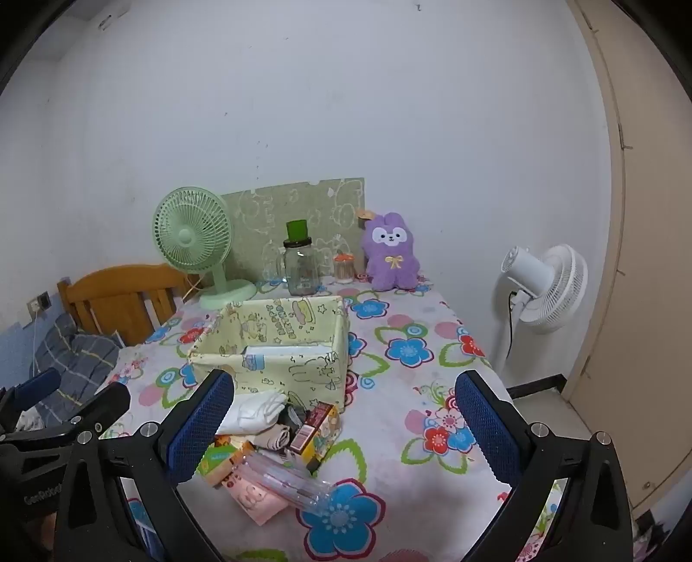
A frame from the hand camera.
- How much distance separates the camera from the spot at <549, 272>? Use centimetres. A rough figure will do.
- 59 centimetres.
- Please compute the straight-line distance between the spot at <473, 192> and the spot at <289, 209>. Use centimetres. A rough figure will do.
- 55 centimetres.
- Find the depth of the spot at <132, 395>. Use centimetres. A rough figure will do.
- 33 centimetres.
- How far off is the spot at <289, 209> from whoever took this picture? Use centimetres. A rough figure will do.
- 72 centimetres.
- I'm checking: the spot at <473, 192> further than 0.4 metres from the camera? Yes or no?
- Yes.
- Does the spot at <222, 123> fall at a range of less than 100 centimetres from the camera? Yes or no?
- Yes.
